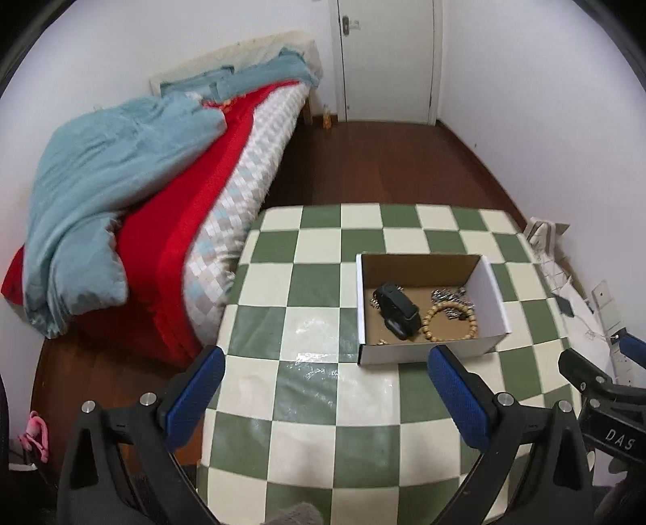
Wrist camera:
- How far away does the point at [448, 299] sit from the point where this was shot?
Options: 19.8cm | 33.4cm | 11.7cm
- 33.4cm
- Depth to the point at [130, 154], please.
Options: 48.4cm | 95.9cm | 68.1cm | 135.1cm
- 48.4cm
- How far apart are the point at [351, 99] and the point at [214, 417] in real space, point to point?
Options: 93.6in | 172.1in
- 93.6in
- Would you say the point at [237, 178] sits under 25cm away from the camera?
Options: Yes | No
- No
